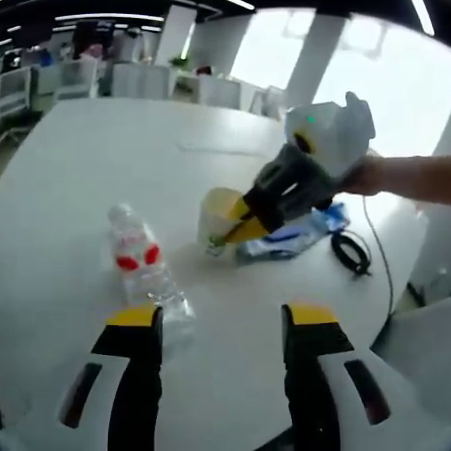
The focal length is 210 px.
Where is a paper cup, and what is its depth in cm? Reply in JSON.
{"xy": [214, 221], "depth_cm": 23.6}
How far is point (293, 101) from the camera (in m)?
2.721
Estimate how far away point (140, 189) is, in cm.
35.4
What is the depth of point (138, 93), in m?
1.245
